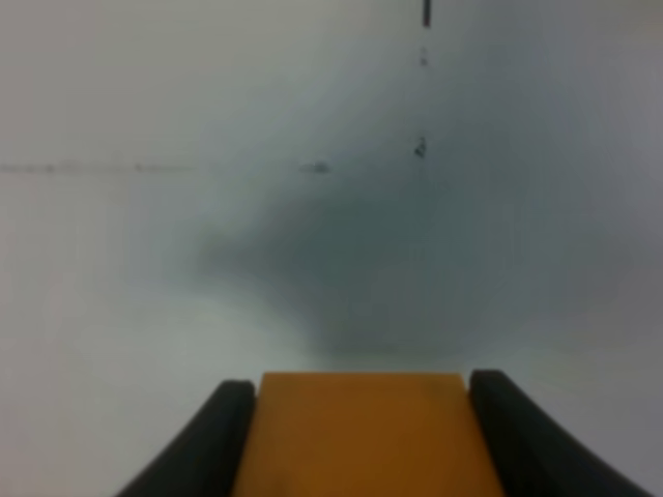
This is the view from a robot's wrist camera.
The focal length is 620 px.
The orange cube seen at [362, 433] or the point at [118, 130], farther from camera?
The point at [118, 130]
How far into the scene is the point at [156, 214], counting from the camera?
0.184 metres
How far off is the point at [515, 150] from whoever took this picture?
0.178 metres
